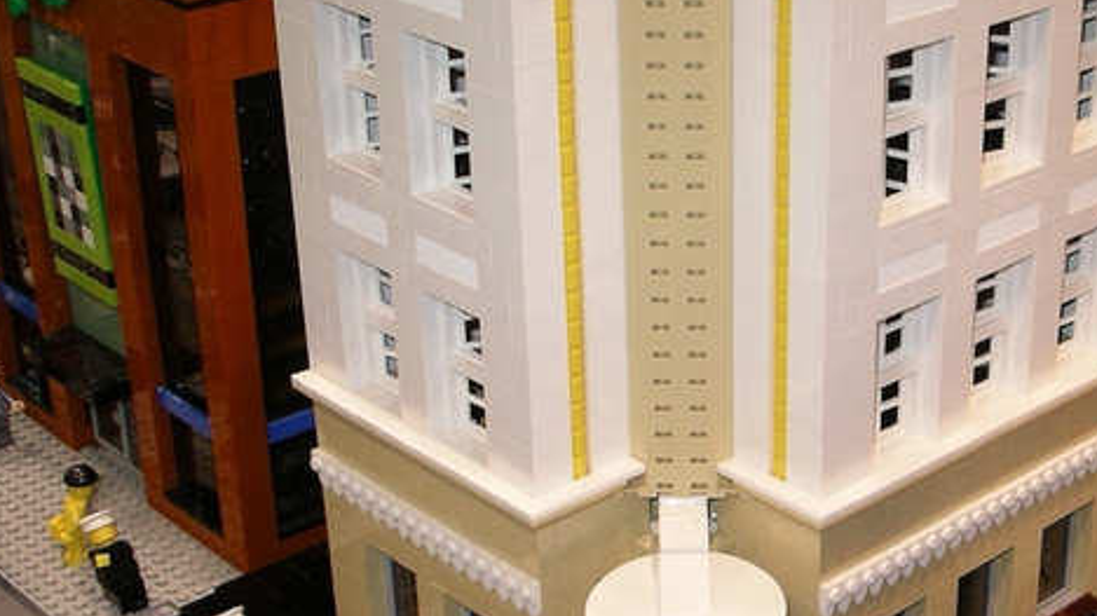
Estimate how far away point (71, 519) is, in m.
0.805
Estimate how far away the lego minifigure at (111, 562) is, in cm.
78.3
